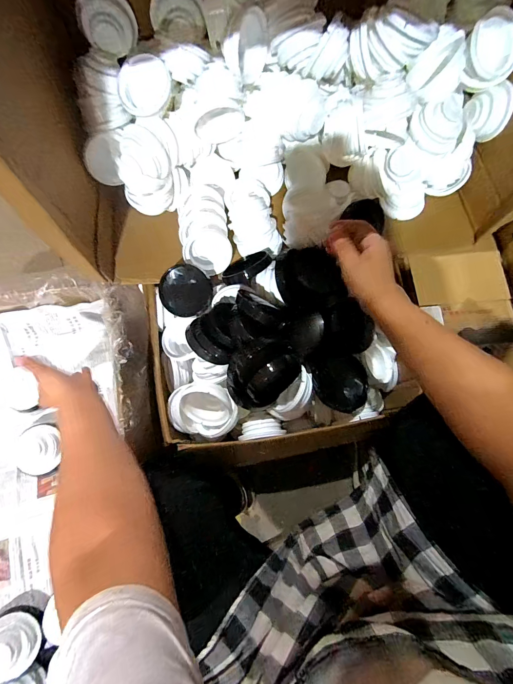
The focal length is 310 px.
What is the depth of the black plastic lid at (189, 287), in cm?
52.9
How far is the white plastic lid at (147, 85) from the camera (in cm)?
47.1
